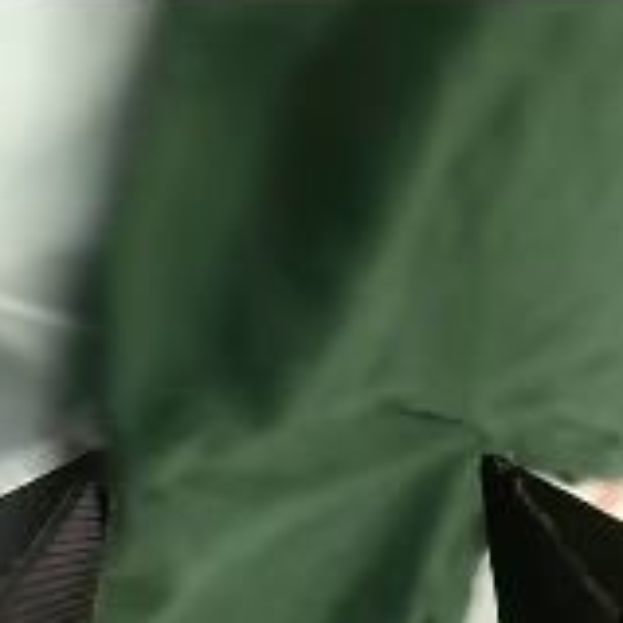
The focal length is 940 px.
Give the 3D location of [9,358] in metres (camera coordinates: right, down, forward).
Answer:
(-0.049, 0.008, 0.152)

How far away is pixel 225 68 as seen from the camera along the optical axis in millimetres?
155

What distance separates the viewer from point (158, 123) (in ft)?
0.493

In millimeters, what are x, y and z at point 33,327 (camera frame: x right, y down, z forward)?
(-45, 3, 152)

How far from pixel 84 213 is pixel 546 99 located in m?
0.133

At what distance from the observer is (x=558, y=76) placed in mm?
234

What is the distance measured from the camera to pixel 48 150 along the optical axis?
0.139 metres

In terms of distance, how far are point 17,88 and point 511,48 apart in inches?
4.82

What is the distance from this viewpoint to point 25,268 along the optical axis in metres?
0.145

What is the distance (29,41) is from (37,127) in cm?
1.2

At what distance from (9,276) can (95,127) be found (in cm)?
2.6

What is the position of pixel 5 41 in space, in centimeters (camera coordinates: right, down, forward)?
(-4.1, -3.6, 12.7)

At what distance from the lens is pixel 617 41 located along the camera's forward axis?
9.65 inches

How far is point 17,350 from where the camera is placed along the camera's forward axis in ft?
0.499

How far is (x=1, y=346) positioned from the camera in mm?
149

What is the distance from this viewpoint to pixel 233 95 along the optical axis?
0.159 metres
